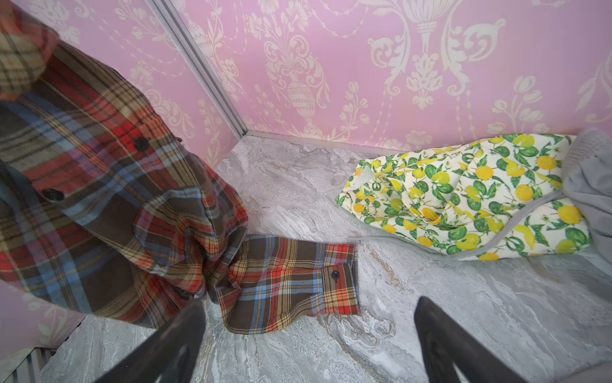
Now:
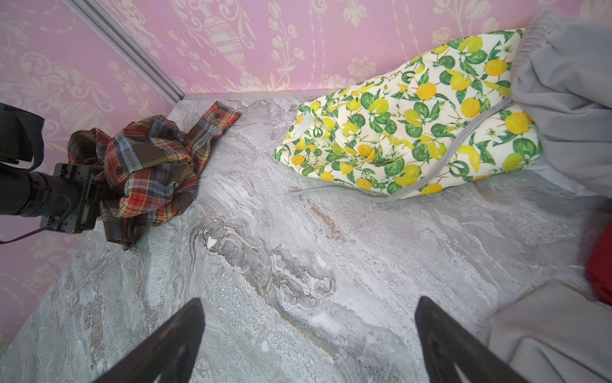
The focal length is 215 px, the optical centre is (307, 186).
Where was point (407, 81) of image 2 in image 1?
[467, 162]
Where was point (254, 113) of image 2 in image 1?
[315, 158]
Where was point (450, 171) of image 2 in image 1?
[506, 245]
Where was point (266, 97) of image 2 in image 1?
[326, 146]
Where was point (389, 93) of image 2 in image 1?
[450, 168]
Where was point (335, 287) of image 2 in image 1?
[395, 330]
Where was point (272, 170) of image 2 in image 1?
[332, 212]
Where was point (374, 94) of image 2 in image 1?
[437, 167]
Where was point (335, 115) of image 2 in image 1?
[402, 179]
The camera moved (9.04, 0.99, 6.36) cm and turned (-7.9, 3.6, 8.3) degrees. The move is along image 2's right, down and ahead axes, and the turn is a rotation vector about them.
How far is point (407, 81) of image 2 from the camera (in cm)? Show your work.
In image 1: (467, 162)
Lens distortion: small, but non-square pixels can throw off triangulation
Depth by eye ~ 28.6 cm
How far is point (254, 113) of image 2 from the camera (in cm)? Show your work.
In image 1: (315, 158)
Lens distortion: small
With the camera's turn undone = (315, 158) rotated by (7.9, -3.6, -8.3) degrees = (295, 127)
Shift in x = 295 - 254 = 41 px
Pixels from centre = 295 - 307 = -12 px
Depth = (focal length * move right - pixels from centre * move ahead) / shift = (215 * 9.04 - (-12) * 6.36) / 41 = (1943.6 - (-76.32)) / 41 = 2019.92 / 41 = 49.3 cm
